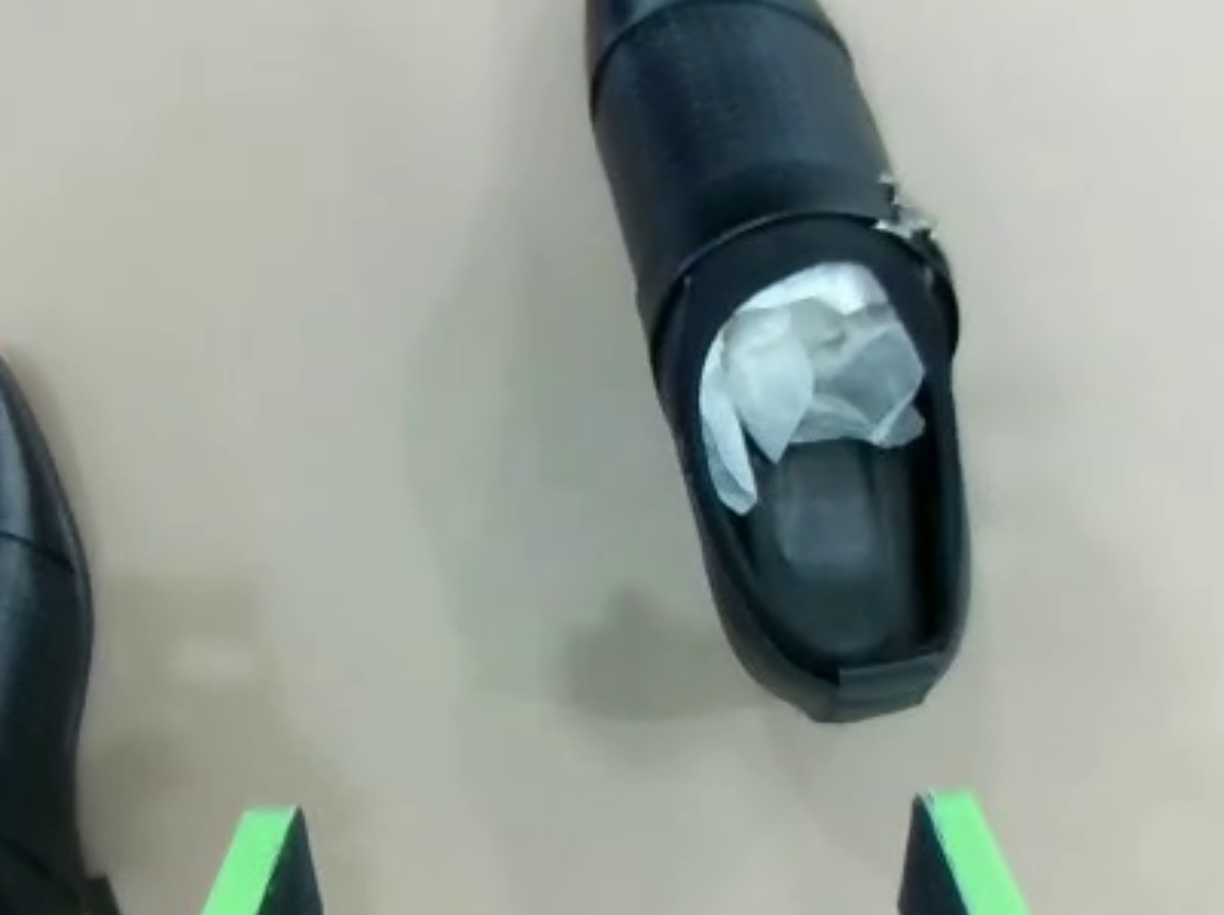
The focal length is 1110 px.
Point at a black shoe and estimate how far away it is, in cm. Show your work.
Position in the image: (749, 166)
Endpoints: (641, 321), (937, 247)
Size in pixels = √((937 − 641)² + (321 − 247)²) = 305 px
Physical size ≈ 7.9 cm
Depth = focal length × physical size / size in pixels = 1110 × 7.9 / 305 = 28.8 cm
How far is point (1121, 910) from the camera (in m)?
0.341
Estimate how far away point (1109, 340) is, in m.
0.342
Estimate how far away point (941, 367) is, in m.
0.273
